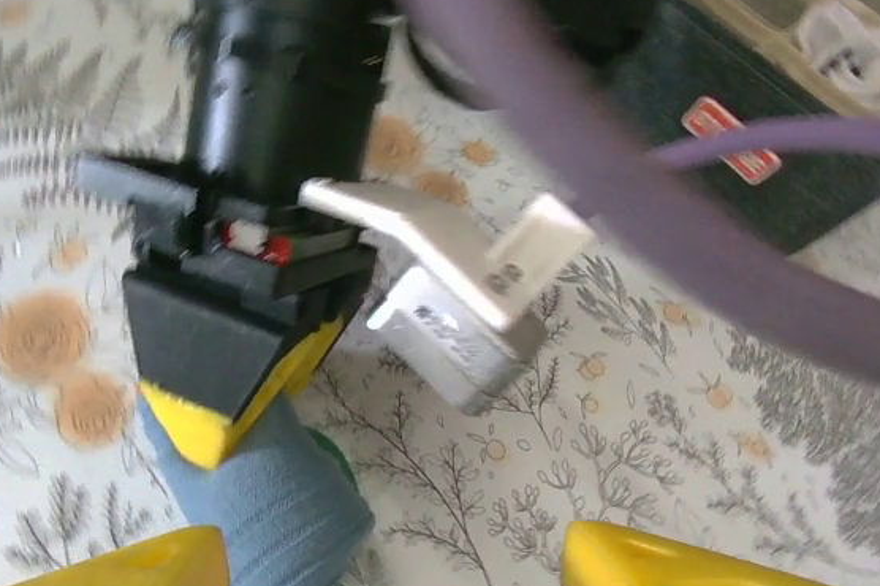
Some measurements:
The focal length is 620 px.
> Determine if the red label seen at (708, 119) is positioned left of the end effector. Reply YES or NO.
NO
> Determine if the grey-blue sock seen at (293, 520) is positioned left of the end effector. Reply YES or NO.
YES
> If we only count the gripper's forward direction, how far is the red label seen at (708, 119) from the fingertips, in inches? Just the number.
9.0
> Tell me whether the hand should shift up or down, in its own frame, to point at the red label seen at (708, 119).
up
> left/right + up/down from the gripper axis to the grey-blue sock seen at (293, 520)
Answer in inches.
left 1.2, down 2.7
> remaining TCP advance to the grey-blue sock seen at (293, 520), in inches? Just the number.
3.2
